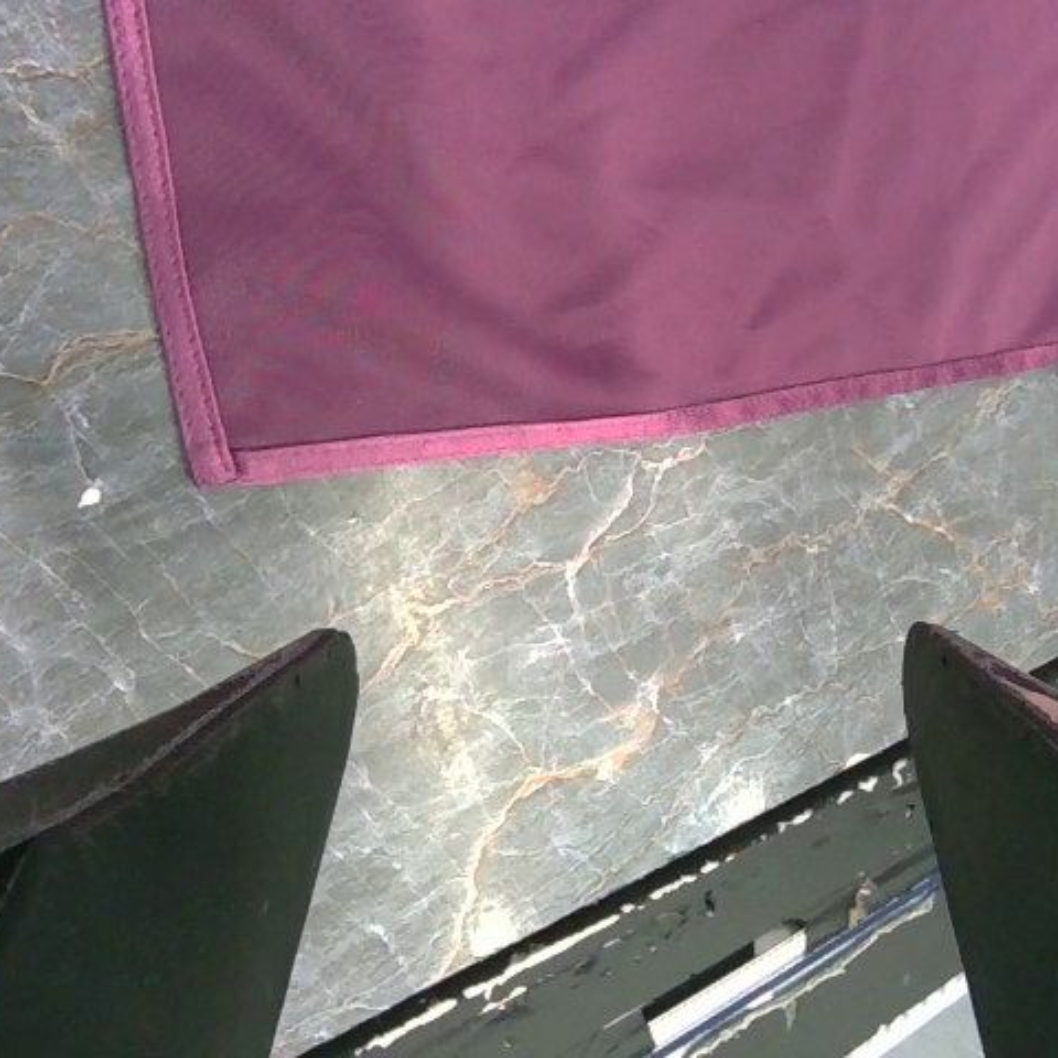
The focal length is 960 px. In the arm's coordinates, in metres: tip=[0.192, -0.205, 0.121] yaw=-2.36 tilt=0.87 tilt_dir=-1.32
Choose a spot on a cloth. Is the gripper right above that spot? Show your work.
Cloth: pixel (541, 221)
Where the gripper would land: (397, 544)
Offset right in the picture ~ 0.040 m
Offset up in the picture ~ 0.083 m
Picture right, in the arm's axes = (cos(yaw), sin(yaw)) = (cos(-2.36), sin(-2.36)) = (-0.710, -0.704)
Picture up, in the arm's axes = (-sin(yaw), cos(yaw)) = (0.704, -0.710)
Move = offset right * picture right + offset up * picture up = 0.040 * (-0.710, -0.704) + 0.083 * (0.704, -0.710) = (0.030, -0.087) m
New position = tip + move = (0.192, -0.205) + (0.030, -0.087) = (0.222, -0.292) m
Length of the move = sqrt(0.030**2 + (-0.087)**2) = 0.092 m
Lined up (within 0.02 m)? 0.092 >= 0.02, so no
